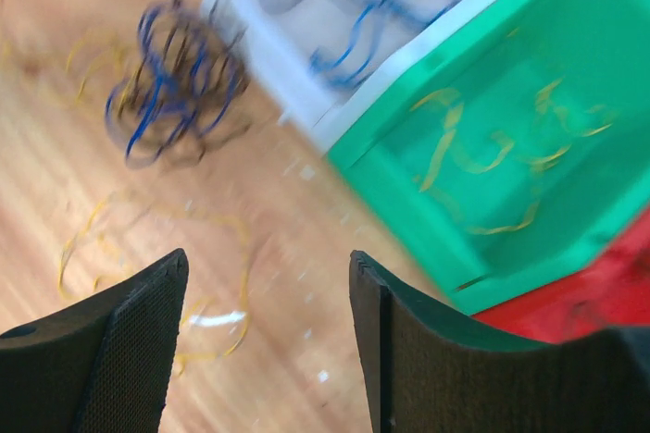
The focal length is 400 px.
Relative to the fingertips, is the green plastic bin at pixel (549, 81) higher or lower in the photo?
higher

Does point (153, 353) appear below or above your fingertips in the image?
below

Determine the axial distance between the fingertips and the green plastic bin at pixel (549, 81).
approx. 16.5 cm

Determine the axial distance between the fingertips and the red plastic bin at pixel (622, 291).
approx. 3.8 cm

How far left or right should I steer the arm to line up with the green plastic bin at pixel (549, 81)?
19.0 cm right

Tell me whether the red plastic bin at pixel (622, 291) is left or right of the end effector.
right

